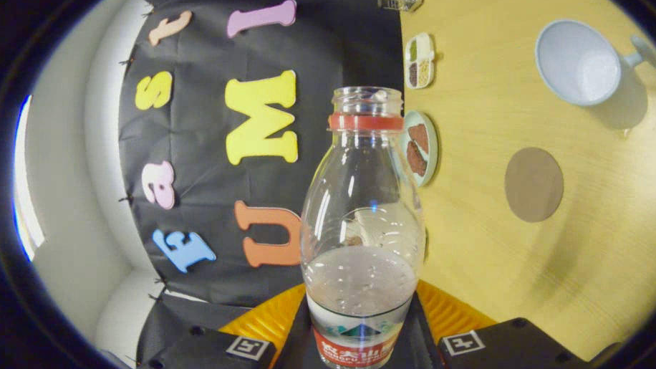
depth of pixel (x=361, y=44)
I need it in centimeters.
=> 63.7 cm
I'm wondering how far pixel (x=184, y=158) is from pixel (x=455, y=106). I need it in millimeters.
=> 927 mm
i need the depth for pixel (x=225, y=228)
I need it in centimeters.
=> 88.5 cm
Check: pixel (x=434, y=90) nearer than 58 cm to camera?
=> yes
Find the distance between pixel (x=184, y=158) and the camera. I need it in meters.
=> 0.812 m
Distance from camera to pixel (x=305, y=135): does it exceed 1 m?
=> no
